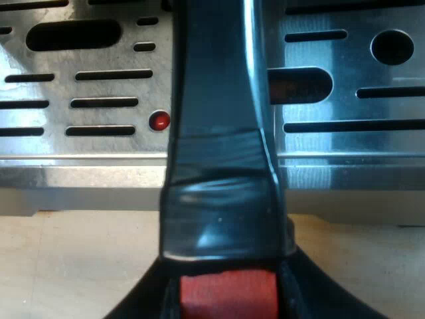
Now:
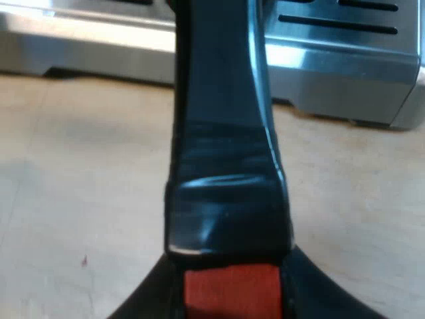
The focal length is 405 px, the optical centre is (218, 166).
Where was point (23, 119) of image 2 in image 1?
[22, 262]
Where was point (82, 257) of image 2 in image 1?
out of view
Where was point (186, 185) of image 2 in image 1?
moved
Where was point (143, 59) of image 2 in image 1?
[132, 198]
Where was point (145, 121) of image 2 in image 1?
[151, 247]
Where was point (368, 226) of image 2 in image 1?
out of view
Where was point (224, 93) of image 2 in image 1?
moved
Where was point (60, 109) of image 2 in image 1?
[59, 245]
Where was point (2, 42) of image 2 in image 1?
out of view
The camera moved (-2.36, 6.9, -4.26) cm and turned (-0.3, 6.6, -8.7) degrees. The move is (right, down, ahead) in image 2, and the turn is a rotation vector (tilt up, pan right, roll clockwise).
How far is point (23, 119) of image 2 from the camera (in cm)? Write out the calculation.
Match in image 1: (22, 262)
Lens distortion: small
With the camera's turn undone = (22, 262) rotated by (0.3, -6.6, 8.7) degrees = (-52, 230)
Parallax in y = 230 - 119 = 111 px
Pixels from centre = 230 - 166 = 64 px
Depth = (focal length × move down - pixels from centre × move ahead) / parallax = (405 × 6.9 - 64 × (-4.26)) / 111 = (2794.5 - (-272.64)) / 111 = 3067.14 / 111 = 27.6 cm
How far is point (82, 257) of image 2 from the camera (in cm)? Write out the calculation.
Match in image 1: out of view, so can't triangulate
Depth ≈ 24.9 cm
